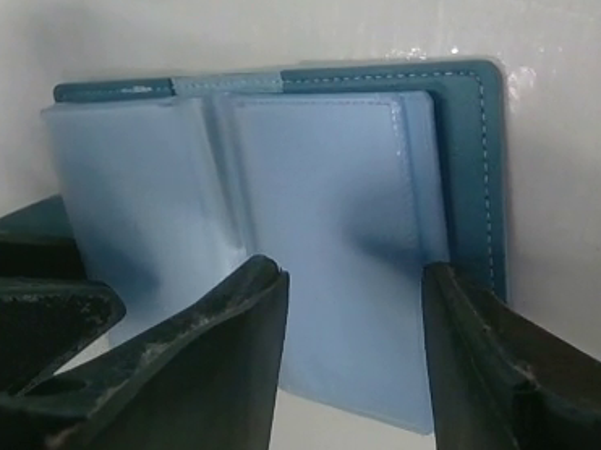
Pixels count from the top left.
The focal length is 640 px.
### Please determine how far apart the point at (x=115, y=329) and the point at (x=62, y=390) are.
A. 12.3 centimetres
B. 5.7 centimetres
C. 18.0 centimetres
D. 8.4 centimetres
C.

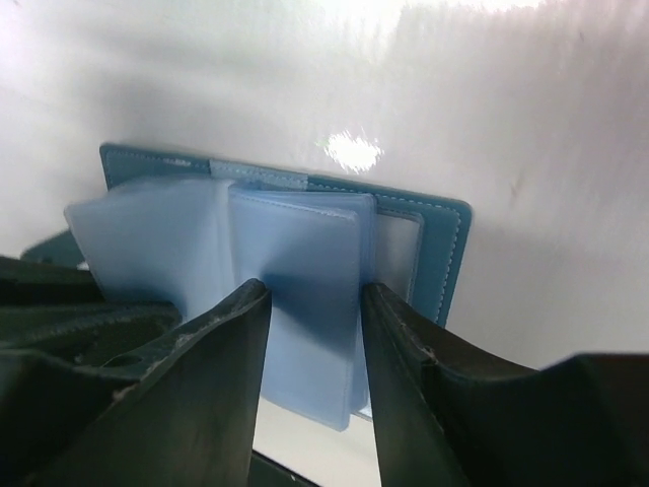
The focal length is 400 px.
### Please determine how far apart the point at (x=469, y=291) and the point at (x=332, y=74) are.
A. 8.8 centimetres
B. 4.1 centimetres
A.

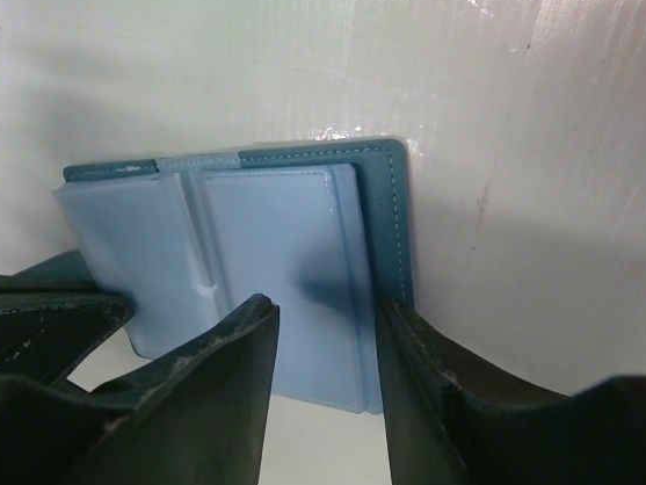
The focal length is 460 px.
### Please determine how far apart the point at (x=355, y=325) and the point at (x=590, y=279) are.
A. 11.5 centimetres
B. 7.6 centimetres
B.

